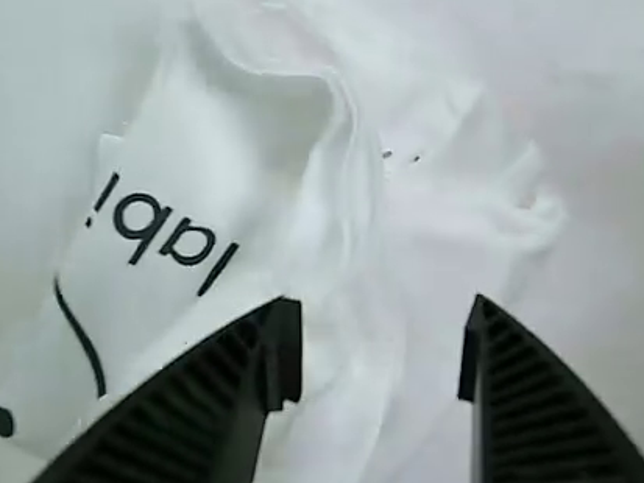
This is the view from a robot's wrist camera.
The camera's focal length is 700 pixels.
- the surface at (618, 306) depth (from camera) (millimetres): 214
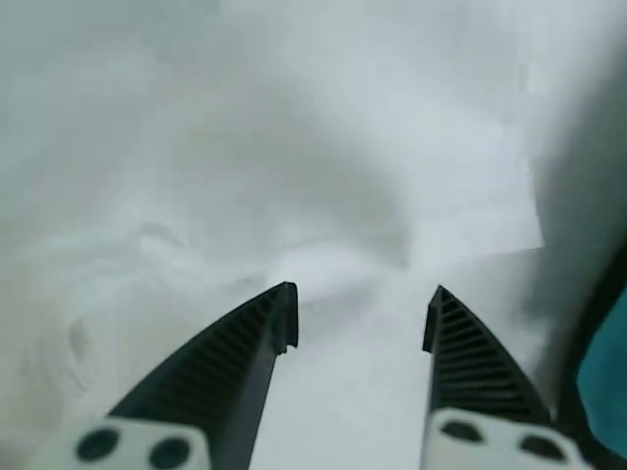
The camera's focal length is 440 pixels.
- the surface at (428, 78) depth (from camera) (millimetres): 121
